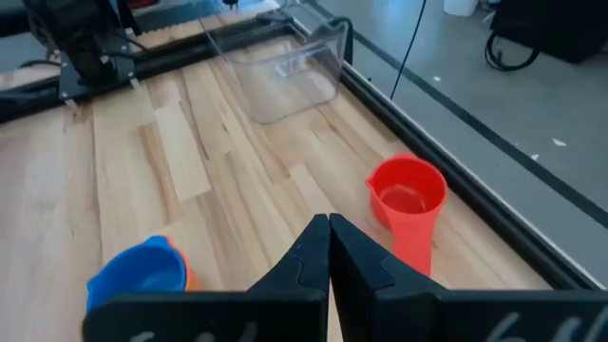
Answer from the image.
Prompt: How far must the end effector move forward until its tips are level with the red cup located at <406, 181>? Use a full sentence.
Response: Looking down the gripper's axis, the fingertips are behind the red cup located at <406, 181> by 23.2 centimetres.

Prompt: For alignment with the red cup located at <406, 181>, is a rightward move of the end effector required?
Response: Yep.

